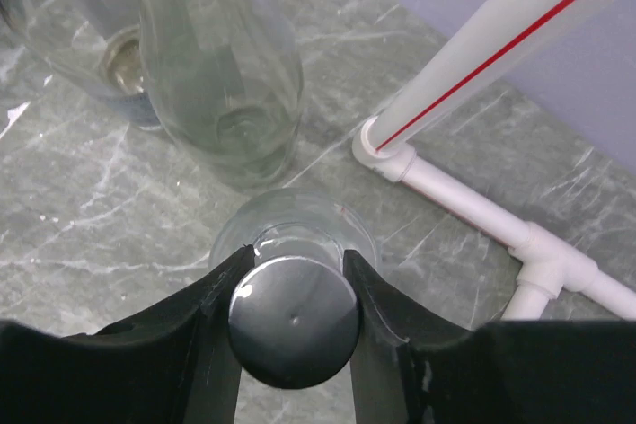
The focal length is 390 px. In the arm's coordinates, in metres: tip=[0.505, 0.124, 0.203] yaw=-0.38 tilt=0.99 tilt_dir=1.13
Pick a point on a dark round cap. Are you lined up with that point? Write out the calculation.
Dark round cap: at (293, 321)
Spot straight below the gripper: (297, 255)
Offset right in the image: about -0.002 m
Offset up in the image: about -0.016 m
Image right, in the arm's axes = (cos(yaw), sin(yaw)) = (cos(-0.38), sin(-0.38)) = (0.929, -0.371)
Image up, in the arm's axes = (-sin(yaw), cos(yaw)) = (0.371, 0.929)
Move = offset right * image right + offset up * image up = -0.002 * (0.929, -0.371) + (-0.016) * (0.371, 0.929) = (-0.008, -0.014) m
Goal = tip + move = (0.505, 0.124) + (-0.008, -0.014) = (0.497, 0.110) m
Length of the move = sqrt((-0.008)^2 + (-0.014)^2) = 0.016 m
Lined up (within 0.02 m)? 0.016 < 0.02, so yes
